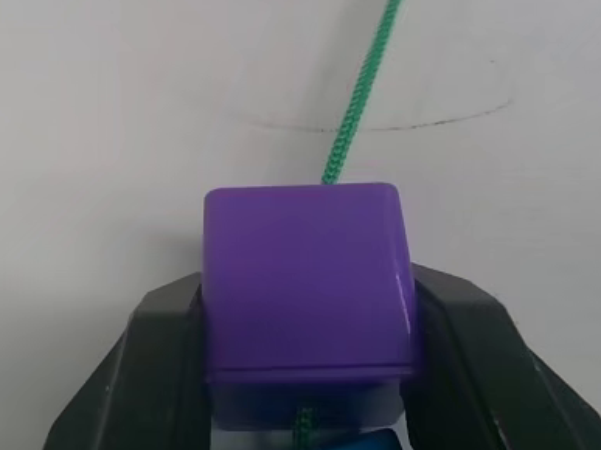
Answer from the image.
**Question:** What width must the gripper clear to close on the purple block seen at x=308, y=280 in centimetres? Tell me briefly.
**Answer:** About 2.6 cm.

